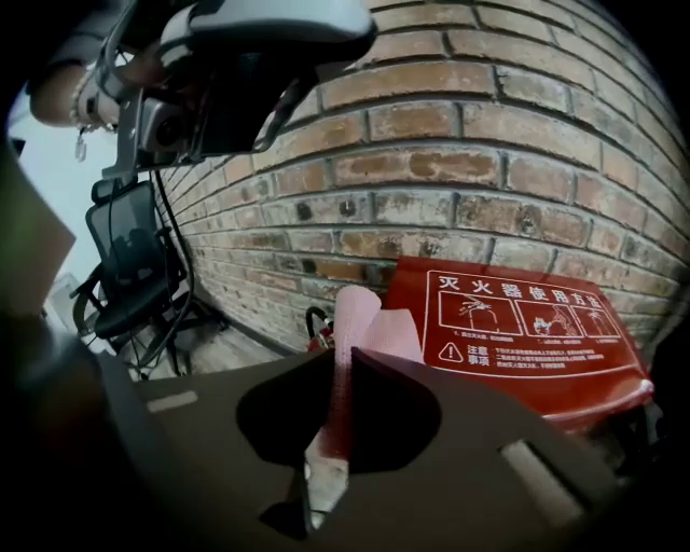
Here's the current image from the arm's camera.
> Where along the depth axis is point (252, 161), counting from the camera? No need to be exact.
27 centimetres.
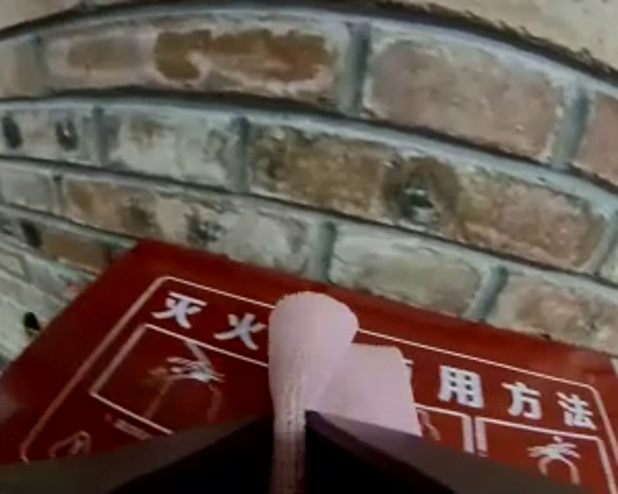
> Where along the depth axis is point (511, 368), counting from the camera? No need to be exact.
16 centimetres.
